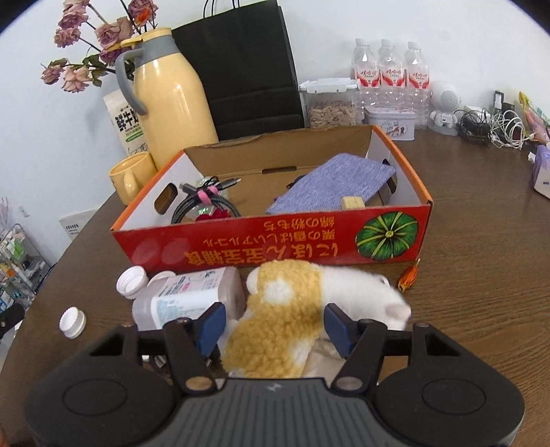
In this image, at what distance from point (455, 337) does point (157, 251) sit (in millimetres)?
300

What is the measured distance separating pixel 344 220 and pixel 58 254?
1.694 metres

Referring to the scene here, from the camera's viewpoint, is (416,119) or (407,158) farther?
(416,119)

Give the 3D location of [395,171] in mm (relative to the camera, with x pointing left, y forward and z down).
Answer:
(-139, 264, -90)

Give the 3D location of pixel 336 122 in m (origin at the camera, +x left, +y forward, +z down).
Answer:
(-0.123, 0.460, -0.254)

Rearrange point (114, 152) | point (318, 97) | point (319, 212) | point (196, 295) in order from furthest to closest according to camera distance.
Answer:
1. point (114, 152)
2. point (318, 97)
3. point (319, 212)
4. point (196, 295)

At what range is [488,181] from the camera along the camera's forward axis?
316 millimetres

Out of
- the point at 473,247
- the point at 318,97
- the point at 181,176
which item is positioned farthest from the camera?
the point at 318,97

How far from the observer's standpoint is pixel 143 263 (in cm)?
27.7

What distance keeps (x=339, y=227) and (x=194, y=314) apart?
0.134 meters

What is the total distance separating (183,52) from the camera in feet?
1.333

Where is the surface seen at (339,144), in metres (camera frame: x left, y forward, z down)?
(-0.101, 0.375, -0.165)

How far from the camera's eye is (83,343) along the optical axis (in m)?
0.224

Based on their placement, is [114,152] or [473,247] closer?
[473,247]

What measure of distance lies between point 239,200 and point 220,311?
263 millimetres

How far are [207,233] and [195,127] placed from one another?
28.8 cm

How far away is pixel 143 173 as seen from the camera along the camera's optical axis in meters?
0.426

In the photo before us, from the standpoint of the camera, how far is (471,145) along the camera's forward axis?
0.422 meters

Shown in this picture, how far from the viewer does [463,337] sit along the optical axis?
0.533 feet

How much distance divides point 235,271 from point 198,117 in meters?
0.340

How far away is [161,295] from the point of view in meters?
0.182

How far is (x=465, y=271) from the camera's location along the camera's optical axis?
0.685 ft

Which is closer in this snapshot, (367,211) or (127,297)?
(367,211)
